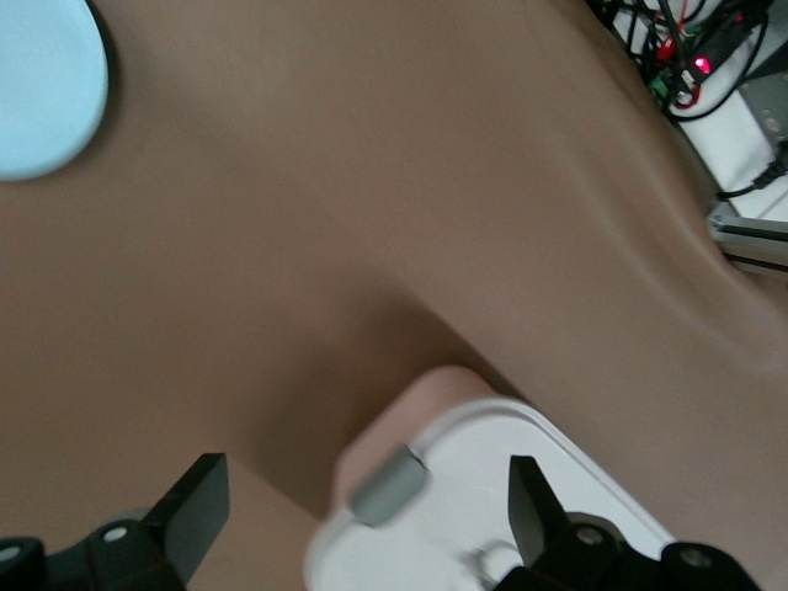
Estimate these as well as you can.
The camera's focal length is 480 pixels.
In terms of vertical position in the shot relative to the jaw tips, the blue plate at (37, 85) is further up.
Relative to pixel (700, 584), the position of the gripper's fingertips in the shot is higher.
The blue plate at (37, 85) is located 43.6 cm from the end effector's fingertips.
